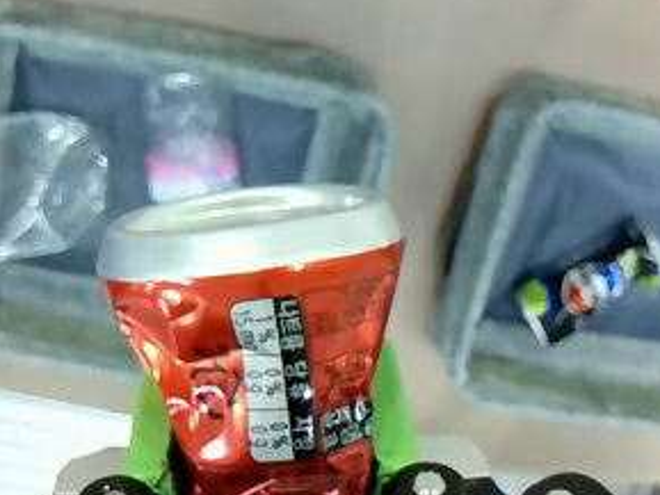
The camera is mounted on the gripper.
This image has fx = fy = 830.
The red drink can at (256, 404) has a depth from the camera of 116 mm.
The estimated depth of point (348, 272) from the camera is 113 mm.
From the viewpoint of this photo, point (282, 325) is 113 mm away.
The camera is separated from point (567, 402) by 607 mm.
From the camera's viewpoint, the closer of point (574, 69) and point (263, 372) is point (263, 372).
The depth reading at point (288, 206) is 119 mm.
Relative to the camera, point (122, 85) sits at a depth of 531 mm.
